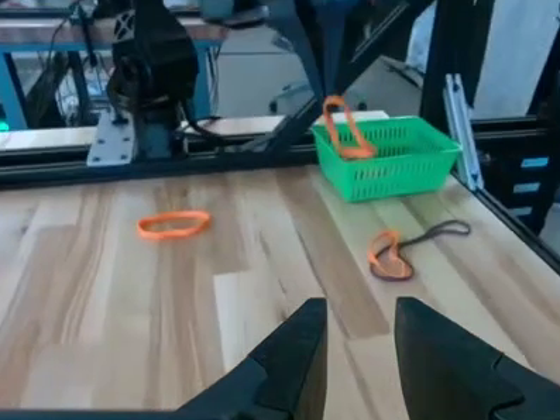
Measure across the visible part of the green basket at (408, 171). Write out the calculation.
Physical span ~ 16.0 cm
Edge pixels: (320, 164), (458, 152)
Span in pixels = sqrt((458 - 320)**2 + (164 - 152)**2) = 139 px
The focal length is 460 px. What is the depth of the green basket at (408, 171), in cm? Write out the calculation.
Depth = focal length * physical span / span in pixels = 460 * 16.0 / 139 = 52.9 cm
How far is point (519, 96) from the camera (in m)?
2.514
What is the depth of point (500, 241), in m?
0.473
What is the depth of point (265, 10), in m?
0.340
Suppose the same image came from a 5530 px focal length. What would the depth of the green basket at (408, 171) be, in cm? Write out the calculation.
Depth = focal length * physical span / span in pixels = 5530 * 16.0 / 139 = 636.5 cm
